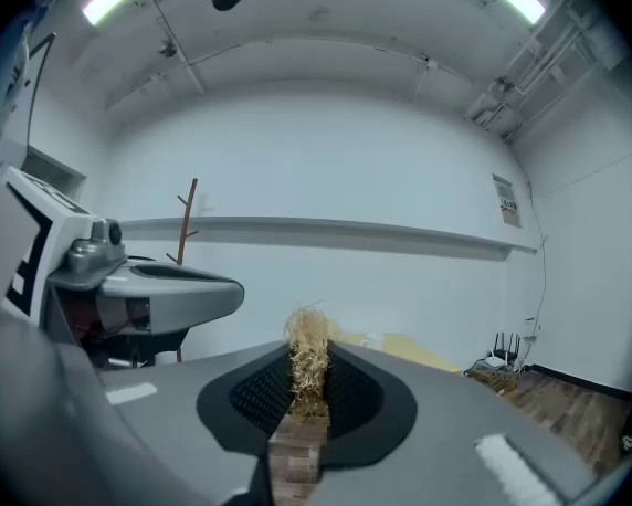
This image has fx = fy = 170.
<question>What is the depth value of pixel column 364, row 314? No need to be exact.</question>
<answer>About 109 centimetres.</answer>
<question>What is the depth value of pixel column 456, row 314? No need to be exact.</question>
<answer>About 109 centimetres.</answer>
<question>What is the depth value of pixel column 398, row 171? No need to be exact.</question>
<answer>About 109 centimetres.</answer>
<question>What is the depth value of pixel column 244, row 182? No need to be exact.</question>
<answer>About 106 centimetres.</answer>
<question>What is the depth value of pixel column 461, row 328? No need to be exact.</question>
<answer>About 107 centimetres.</answer>
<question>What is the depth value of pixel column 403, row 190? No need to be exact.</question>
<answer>About 107 centimetres.</answer>
